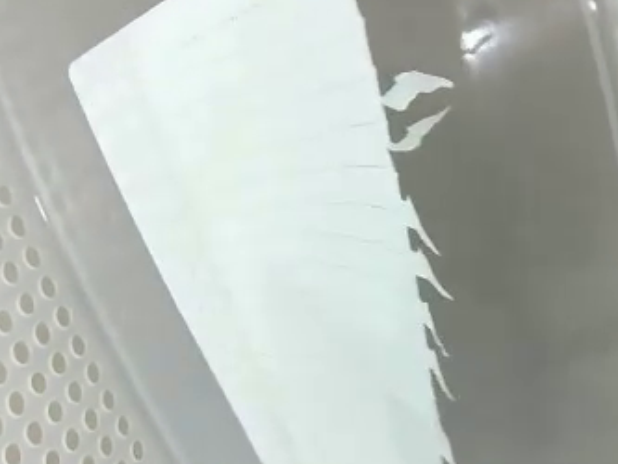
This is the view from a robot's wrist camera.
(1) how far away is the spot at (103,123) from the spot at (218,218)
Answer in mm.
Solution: 51 mm
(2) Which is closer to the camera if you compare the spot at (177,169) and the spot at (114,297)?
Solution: the spot at (177,169)
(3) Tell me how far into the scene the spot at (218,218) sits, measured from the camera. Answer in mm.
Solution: 197 mm
